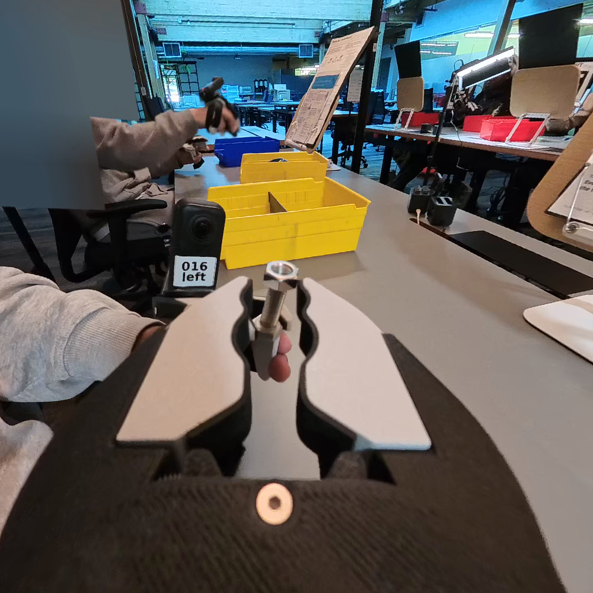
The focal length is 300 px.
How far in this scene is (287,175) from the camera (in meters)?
0.976

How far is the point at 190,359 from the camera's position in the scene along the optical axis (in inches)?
3.24

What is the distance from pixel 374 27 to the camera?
1109 mm

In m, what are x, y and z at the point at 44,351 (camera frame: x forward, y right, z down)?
(0.285, -0.256, 0.056)

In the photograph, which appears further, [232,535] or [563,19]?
[563,19]

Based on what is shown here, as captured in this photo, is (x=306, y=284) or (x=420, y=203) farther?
(x=420, y=203)

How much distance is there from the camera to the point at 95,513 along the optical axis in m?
0.049

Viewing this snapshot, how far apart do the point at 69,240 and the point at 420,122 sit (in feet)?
9.725

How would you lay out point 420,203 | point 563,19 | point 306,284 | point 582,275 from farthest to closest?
point 563,19 > point 420,203 > point 582,275 > point 306,284

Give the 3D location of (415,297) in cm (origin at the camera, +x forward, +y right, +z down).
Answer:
(49.0, 18.6, 0.2)

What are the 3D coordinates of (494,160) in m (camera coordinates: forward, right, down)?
(1.960, 1.227, -0.850)

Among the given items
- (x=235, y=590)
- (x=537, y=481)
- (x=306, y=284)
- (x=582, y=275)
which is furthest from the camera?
(x=582, y=275)

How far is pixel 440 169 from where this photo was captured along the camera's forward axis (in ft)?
7.857

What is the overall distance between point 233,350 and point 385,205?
35.03 inches

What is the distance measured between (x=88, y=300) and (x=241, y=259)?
10.84 inches

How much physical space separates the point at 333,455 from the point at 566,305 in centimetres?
55.8

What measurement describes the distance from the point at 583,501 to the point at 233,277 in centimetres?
48.4

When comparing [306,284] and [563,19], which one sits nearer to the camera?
[306,284]

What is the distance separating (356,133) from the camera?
1.644 m

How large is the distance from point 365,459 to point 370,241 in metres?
0.642

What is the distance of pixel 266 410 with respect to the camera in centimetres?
30.9

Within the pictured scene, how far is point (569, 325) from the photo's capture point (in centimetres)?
43.2

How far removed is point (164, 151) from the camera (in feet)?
2.870
